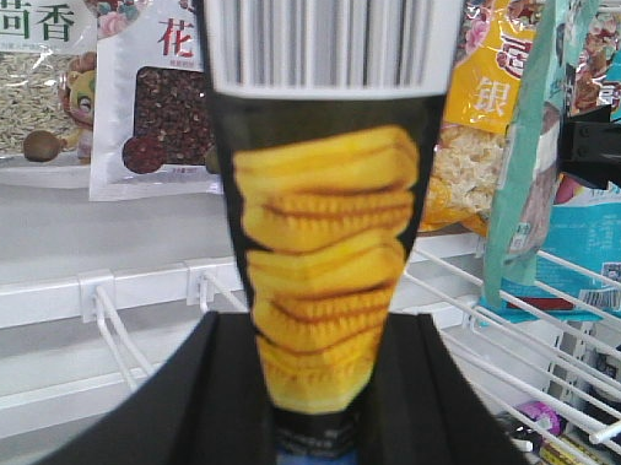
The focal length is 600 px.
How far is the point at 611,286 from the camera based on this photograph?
2.418 feet

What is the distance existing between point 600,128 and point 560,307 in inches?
18.21

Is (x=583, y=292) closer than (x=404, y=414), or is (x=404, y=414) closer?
(x=404, y=414)

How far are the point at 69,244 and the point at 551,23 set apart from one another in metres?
0.395

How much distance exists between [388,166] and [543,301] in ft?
2.393

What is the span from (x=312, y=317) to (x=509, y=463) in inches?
1.19

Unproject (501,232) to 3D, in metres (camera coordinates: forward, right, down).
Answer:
(0.254, 0.080, 0.000)

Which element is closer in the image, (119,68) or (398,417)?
(398,417)

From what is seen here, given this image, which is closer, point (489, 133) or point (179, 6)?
point (179, 6)

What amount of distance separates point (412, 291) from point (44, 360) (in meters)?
0.411

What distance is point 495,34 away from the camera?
59.2 centimetres

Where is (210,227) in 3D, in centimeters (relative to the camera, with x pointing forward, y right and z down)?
(55.6, -9.1, -0.4)

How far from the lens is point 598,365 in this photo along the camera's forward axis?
3.430 feet

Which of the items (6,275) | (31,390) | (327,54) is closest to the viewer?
(327,54)

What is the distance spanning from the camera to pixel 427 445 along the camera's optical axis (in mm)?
80

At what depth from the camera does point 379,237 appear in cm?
8.0

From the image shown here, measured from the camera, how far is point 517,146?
9.41 inches

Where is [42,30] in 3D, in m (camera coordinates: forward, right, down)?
(0.376, -0.166, -0.126)

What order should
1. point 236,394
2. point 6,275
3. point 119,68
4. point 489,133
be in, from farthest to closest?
point 489,133
point 6,275
point 119,68
point 236,394

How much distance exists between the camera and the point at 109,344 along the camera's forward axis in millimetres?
505

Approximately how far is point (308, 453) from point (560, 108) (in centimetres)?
20.7

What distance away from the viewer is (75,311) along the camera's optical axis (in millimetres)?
486

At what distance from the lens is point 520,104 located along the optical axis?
0.241m
